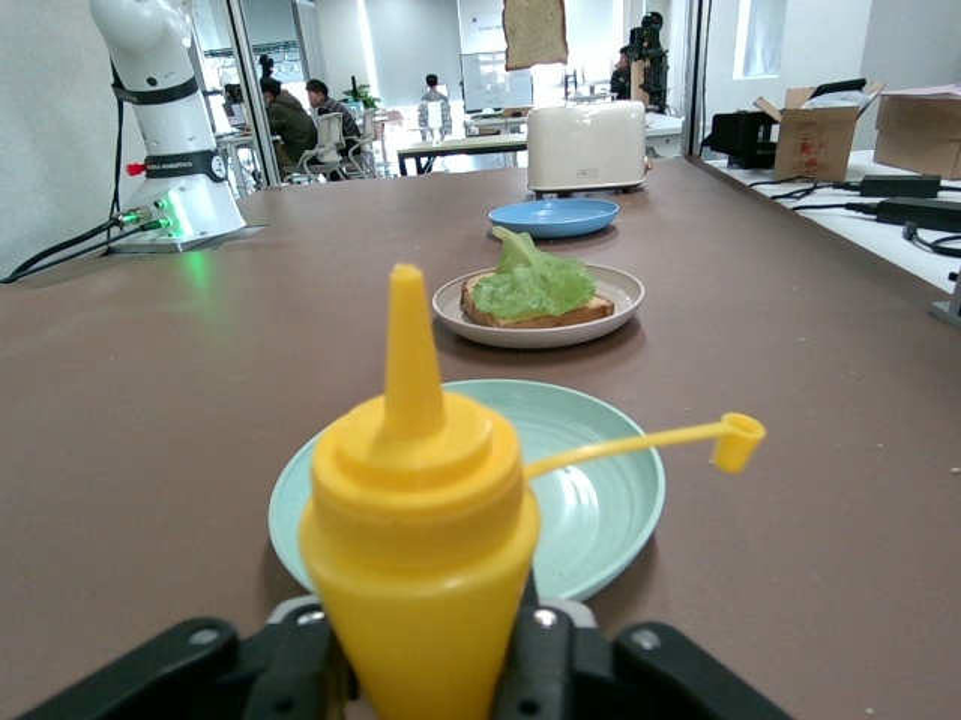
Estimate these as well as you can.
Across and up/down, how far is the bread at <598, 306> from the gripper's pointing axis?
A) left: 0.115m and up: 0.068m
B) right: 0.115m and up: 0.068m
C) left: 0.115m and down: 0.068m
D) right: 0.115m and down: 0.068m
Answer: B
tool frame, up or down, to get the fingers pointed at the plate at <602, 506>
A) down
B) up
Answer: A
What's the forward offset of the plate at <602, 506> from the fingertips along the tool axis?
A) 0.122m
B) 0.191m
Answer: A
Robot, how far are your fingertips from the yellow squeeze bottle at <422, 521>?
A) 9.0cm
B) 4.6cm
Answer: A
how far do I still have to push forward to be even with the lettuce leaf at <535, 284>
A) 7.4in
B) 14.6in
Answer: B
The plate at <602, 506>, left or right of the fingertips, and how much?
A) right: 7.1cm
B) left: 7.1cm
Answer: A
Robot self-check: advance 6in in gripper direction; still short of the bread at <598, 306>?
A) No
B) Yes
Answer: B
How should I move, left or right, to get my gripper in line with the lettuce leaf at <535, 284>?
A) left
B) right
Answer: B
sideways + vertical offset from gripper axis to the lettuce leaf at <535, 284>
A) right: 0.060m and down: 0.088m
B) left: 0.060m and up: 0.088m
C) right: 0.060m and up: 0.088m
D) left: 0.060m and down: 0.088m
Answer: C
